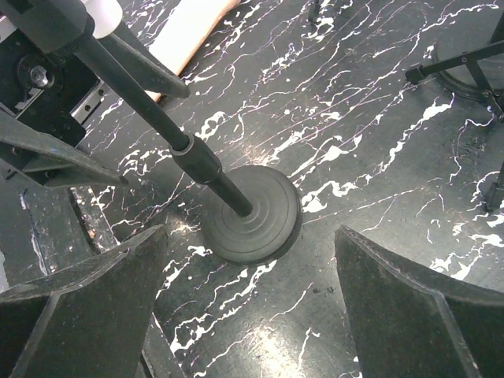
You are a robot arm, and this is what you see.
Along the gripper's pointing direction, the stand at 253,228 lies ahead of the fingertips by 0.089 m.
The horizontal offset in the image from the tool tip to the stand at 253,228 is 0.002 m right.
